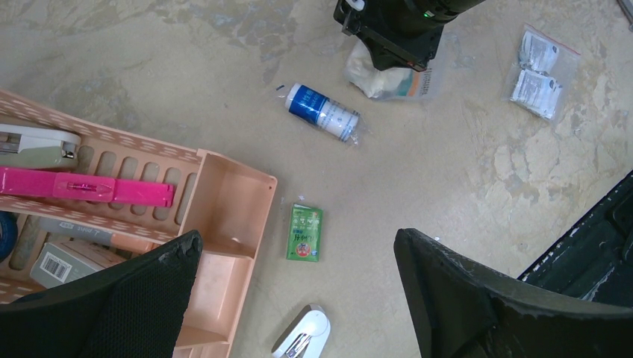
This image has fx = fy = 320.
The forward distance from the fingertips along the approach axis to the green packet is 10.7 cm.
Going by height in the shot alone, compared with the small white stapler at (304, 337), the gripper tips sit higher.
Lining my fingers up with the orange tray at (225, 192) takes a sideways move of 9.7 cm to the left.
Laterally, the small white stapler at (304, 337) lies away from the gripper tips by 0.9 cm to the left.
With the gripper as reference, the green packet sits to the left.
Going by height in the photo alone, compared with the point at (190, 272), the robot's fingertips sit higher.
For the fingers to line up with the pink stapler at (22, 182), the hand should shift 27.3 cm to the left.
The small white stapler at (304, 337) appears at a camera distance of 31.9 cm.
